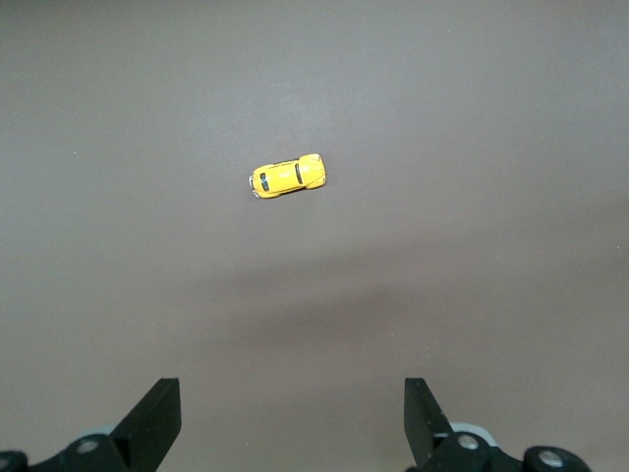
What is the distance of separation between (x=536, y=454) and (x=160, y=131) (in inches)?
22.75

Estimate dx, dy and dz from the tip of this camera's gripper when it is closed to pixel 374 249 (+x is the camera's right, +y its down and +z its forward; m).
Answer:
(0.099, -0.048, 0.425)

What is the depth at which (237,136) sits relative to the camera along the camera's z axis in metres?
0.556

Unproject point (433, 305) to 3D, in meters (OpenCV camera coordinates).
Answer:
(0.185, 0.104, 0.606)

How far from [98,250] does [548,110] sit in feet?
2.323

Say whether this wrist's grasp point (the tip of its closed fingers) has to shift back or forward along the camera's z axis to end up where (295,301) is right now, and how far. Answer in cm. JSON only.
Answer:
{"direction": "forward", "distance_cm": 43.7}

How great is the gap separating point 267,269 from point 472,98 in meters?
0.396

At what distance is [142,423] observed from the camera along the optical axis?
11.8 cm

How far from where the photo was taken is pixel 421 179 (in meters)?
0.571

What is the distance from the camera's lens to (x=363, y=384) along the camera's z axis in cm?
62.7

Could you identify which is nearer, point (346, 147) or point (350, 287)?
point (346, 147)

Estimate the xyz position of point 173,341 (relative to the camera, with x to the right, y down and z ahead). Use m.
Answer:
(-0.231, 0.162, 0.608)

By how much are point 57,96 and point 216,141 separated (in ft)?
0.765

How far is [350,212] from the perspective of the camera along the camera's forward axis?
1.899 feet

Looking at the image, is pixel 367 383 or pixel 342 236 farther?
pixel 367 383

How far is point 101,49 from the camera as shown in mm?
531

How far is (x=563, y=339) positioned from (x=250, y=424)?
53.7 cm

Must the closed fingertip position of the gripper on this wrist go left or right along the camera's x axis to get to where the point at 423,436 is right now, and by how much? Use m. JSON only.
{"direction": "right", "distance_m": 0.044}

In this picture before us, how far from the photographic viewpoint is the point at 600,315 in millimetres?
614

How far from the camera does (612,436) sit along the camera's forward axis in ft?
2.136

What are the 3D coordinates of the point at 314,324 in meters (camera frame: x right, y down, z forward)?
(-0.004, 0.135, 0.608)

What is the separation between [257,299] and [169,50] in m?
0.383

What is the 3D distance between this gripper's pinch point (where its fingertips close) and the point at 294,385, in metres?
0.494

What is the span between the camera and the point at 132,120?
1.799 ft

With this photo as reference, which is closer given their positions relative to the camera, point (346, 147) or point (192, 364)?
point (346, 147)
